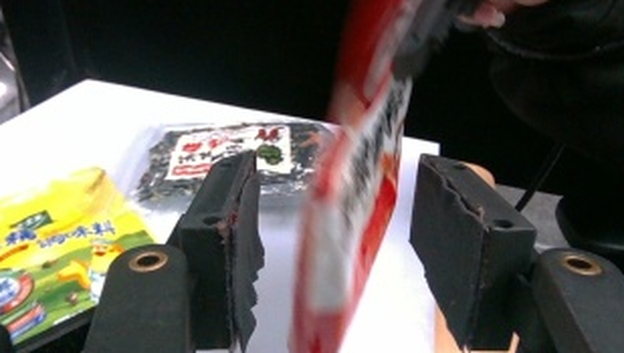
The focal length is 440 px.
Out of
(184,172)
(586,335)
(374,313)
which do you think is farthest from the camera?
(184,172)

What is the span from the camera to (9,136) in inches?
18.89

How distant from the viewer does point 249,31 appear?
40.57 inches

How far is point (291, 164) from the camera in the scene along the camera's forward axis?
1.369 feet

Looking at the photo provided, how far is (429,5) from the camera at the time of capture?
0.19 m

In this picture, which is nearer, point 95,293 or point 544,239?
point 95,293

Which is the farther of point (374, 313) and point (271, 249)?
point (271, 249)

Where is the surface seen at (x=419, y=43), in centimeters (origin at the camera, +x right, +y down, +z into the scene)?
(4.6, -5.7, 19.0)

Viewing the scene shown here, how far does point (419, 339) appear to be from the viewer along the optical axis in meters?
0.31

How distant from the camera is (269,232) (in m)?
0.39

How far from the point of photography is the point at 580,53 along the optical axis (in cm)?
31.8

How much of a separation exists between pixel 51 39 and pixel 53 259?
4.017ft

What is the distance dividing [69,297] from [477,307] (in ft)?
0.92

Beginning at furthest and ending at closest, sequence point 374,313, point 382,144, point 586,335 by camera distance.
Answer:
point 374,313 > point 382,144 > point 586,335

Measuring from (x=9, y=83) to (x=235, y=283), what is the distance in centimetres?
239.5

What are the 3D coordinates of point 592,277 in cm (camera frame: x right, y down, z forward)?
(4.2, 1.5, 6.7)

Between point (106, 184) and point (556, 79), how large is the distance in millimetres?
390

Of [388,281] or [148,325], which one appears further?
[388,281]

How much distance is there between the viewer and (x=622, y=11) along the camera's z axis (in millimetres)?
301

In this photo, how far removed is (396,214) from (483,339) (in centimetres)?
34.8

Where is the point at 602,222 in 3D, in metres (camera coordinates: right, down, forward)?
(0.269, 0.043, 0.413)

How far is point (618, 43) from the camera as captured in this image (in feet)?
1.02
